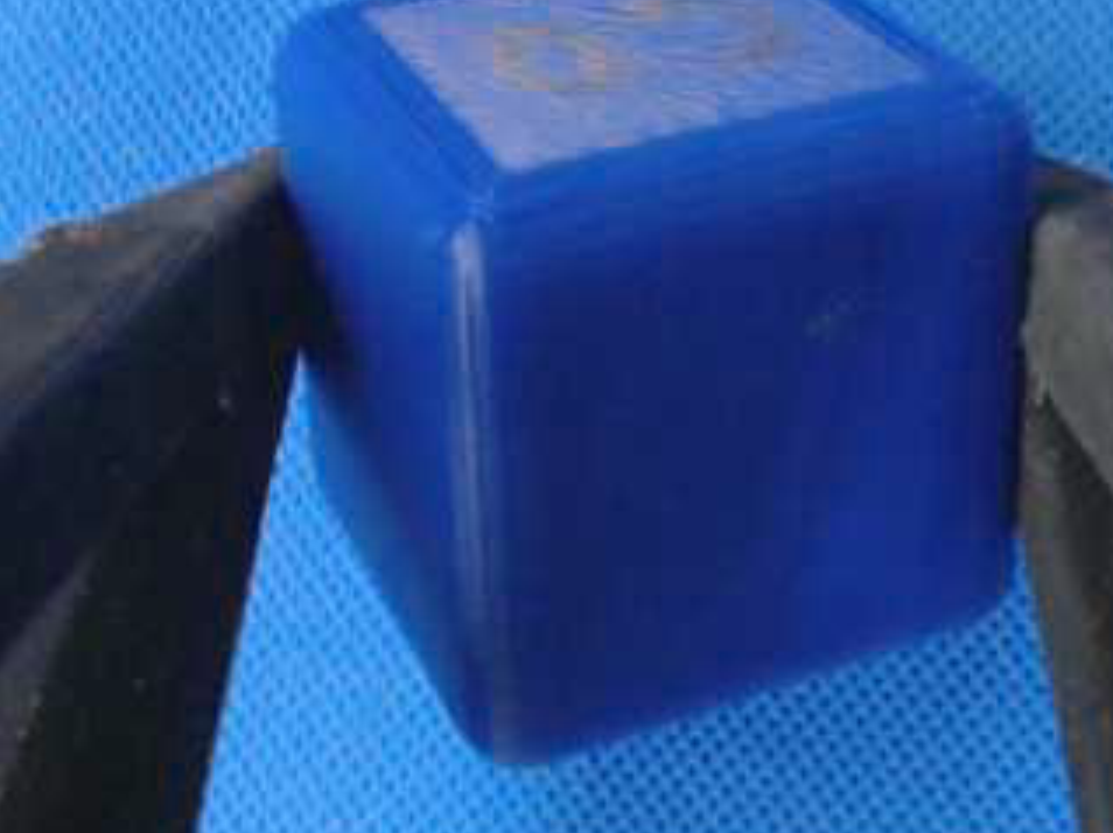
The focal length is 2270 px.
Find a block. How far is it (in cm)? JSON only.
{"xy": [666, 229], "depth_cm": 12.2}
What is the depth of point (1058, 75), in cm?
19.5
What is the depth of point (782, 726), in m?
0.184
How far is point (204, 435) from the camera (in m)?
0.133
